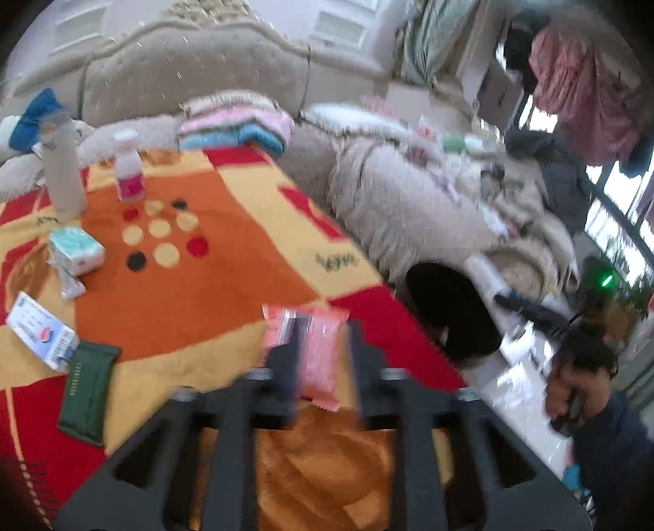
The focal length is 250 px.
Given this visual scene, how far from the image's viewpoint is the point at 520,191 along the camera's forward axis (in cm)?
88.5

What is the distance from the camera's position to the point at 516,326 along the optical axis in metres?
0.226

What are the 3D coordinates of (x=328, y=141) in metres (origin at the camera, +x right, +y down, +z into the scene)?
(0.029, -0.680, 1.250)

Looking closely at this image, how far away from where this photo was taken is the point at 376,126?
1349 mm

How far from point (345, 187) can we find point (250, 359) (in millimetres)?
1092

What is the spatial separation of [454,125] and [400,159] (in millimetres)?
643

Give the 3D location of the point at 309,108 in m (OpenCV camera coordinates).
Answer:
(-0.099, -1.094, 1.495)

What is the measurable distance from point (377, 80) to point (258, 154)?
175.3 centimetres

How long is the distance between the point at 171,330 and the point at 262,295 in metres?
0.098

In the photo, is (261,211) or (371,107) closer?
(261,211)

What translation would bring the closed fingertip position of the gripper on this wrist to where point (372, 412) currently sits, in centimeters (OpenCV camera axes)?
(1.5, 0.8, -6.6)

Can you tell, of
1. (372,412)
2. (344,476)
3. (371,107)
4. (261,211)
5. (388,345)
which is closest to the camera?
(372,412)

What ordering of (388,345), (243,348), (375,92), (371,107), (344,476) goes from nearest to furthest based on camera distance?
(344,476), (243,348), (388,345), (371,107), (375,92)

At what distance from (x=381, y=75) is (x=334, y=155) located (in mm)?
1165

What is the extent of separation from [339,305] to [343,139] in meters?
1.240

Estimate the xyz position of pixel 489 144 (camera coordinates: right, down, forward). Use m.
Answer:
(0.983, -0.725, 1.125)

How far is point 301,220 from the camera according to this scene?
1.191 feet

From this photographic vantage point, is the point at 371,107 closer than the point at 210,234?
No

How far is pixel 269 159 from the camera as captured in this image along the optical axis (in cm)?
51.9

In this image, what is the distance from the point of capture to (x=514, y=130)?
0.944 metres

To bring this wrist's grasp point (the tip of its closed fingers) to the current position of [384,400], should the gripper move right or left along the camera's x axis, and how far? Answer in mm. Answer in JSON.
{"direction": "right", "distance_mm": 19}

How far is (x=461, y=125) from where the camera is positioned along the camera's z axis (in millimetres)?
1283

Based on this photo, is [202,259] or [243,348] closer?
[243,348]

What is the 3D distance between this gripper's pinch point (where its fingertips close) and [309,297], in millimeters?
129

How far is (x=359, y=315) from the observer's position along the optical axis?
0.856 feet

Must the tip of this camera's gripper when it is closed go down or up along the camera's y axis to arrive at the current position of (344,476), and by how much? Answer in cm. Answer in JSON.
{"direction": "down", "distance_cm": 12.4}

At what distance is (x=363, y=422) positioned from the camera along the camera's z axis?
6.5 centimetres
